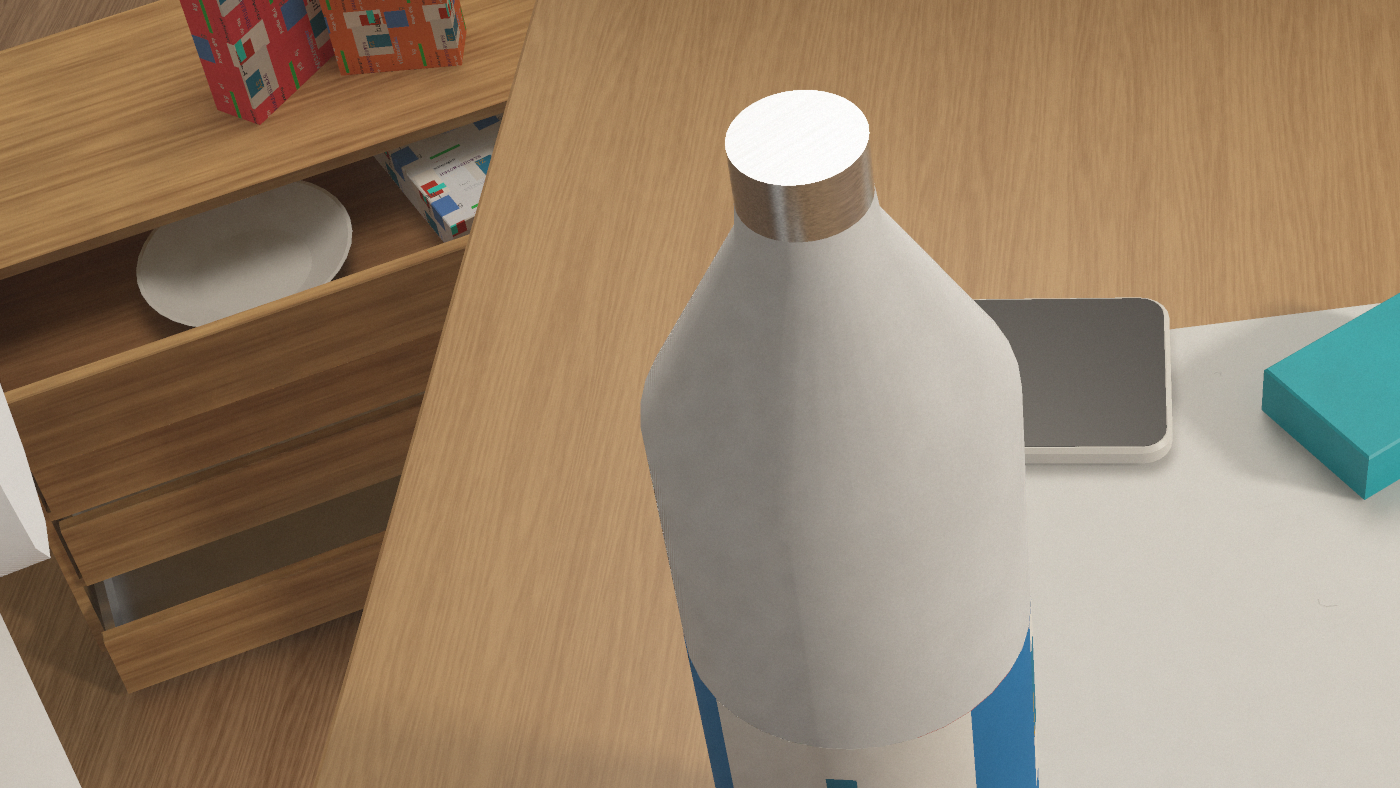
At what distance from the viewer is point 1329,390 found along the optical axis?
0.827m

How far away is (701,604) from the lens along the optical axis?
0.576 metres

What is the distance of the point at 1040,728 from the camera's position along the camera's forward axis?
2.539ft

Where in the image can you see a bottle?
[842, 485]

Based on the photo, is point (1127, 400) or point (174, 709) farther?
point (174, 709)

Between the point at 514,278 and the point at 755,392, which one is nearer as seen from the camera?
the point at 755,392

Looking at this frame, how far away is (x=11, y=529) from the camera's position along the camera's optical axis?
1.209ft

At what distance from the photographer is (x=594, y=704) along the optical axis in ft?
2.632

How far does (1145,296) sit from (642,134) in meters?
0.222

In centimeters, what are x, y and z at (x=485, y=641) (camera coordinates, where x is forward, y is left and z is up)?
(82.6, 7.2, -8.3)

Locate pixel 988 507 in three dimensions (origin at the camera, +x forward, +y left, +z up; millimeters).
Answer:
(550, -65, -25)

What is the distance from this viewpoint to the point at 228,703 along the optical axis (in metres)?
1.954

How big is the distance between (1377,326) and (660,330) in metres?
0.259

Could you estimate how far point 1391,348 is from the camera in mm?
837

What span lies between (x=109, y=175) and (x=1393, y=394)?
1.170 metres

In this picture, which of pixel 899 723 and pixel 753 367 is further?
pixel 899 723

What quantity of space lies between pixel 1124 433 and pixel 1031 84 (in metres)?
0.201

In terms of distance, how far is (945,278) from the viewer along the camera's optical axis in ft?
1.793
